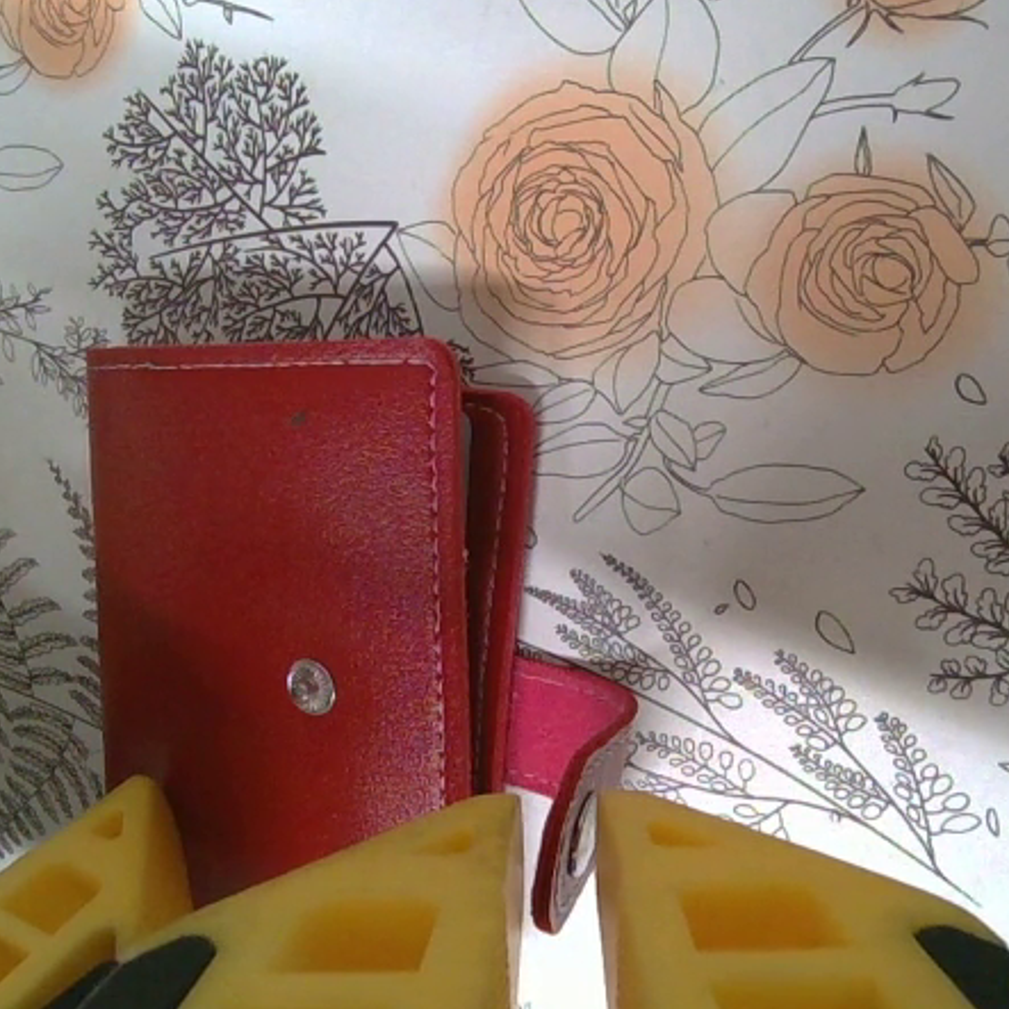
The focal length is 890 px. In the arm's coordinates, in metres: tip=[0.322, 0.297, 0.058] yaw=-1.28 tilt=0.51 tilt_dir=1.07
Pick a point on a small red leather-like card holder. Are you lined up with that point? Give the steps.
Small red leather-like card holder: pixel (317, 677)
Where the gripper would land: (661, 707)
Error right in the image ≈ -0.048 m
Error up in the image ≈ 0.006 m
Image right, in the arm's axes = (cos(yaw), sin(yaw)) = (cos(-1.28), sin(-1.28)) = (0.287, -0.958)
Image up, in the arm's axes = (-sin(yaw), cos(yaw)) = (0.958, 0.287)
Move = error right × image right + error up × image up = -0.048 × (0.287, -0.958) + 0.006 × (0.958, 0.287) = (-0.008, 0.048) m
Target = tip + move = (0.322, 0.297) + (-0.008, 0.048) = (0.314, 0.345) m
Length of the move = √((-0.008)² + 0.048²) = 0.049 m
Lined up (within 0.02 m)? 0.049 ≥ 0.02, so no
